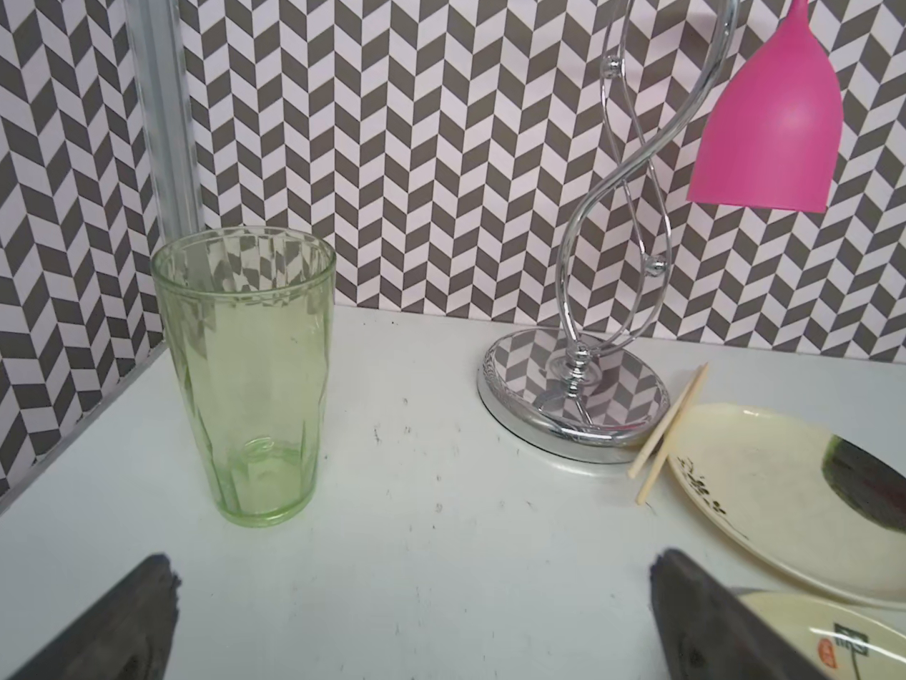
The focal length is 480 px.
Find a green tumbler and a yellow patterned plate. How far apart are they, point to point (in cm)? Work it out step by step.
Green tumbler: at (241, 302), depth ~ 21.2 cm
Yellow patterned plate: at (803, 499), depth ~ 31.6 cm
Gap across the image ~ 35.8 cm
Depth gap = 31.6 - 21.2 = 10.4 cm
Straight-line distance = sqrt(gap across the image**2 + depth gap**2) = sqrt(35.8**2 + 10.4**2) = 37.3 cm
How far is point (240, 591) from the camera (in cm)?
24.4
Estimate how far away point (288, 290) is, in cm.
21.6
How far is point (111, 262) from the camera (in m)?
0.416
